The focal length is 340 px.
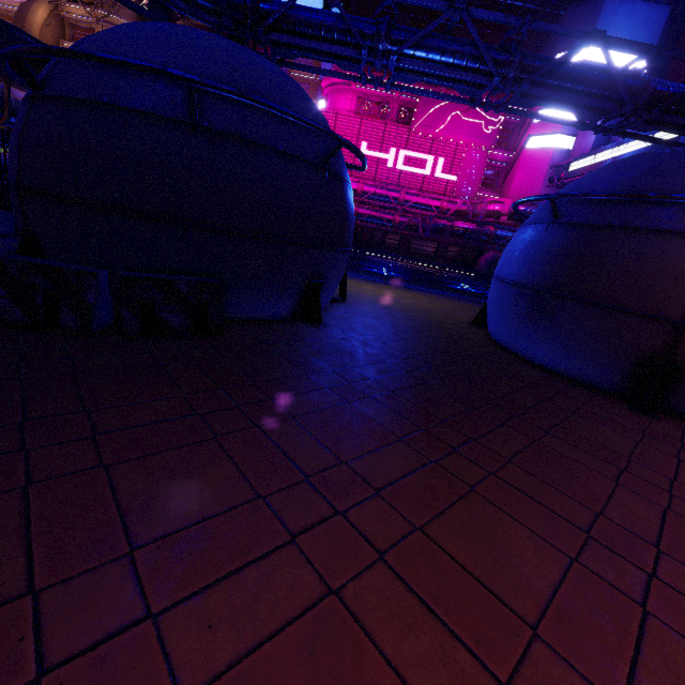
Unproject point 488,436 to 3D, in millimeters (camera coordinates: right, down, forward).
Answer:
(1851, 1187, 4340)

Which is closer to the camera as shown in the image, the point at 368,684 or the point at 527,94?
the point at 368,684

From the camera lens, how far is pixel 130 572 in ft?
6.44

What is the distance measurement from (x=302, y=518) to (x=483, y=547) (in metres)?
1.41

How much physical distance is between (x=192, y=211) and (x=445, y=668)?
20.5 ft

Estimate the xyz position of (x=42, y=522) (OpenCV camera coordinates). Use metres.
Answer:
(-1.87, 1.13, 2.14)

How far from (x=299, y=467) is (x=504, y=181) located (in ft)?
160

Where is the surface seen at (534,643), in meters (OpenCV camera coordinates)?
(1.13, 1.78, 2.02)

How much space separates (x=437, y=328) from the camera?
393 inches

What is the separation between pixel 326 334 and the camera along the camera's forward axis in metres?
7.20

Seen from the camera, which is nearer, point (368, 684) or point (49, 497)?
point (368, 684)

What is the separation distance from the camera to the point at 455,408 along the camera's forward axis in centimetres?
494

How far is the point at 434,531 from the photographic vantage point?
8.82ft

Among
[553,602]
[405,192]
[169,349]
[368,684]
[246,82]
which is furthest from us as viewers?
[405,192]

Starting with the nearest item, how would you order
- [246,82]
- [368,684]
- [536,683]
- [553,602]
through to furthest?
[368,684]
[536,683]
[553,602]
[246,82]

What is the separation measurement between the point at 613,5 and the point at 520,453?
4833 centimetres

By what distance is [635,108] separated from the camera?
12.9 meters

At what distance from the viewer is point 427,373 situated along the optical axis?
6145 mm

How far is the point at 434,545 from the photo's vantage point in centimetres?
256

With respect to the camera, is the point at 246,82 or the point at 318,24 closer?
the point at 246,82

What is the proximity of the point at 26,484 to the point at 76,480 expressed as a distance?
0.28 meters

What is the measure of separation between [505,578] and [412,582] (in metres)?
0.71

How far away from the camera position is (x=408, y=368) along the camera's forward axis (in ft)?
20.2
